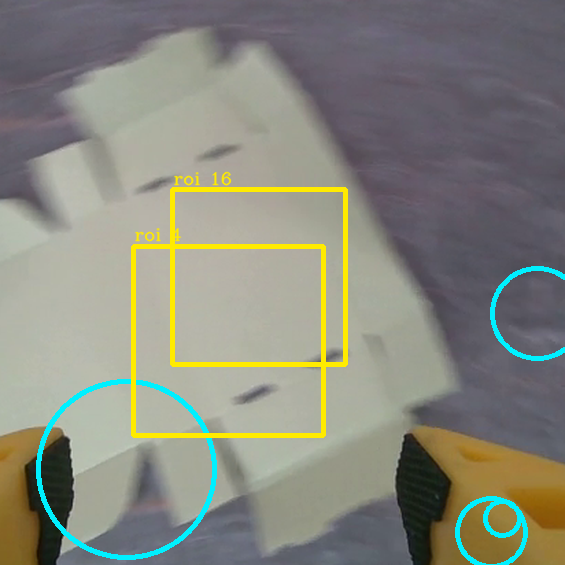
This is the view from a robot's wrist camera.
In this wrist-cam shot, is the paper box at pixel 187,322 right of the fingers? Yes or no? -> no
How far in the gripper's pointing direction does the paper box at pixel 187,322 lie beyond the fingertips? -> 0.201 m
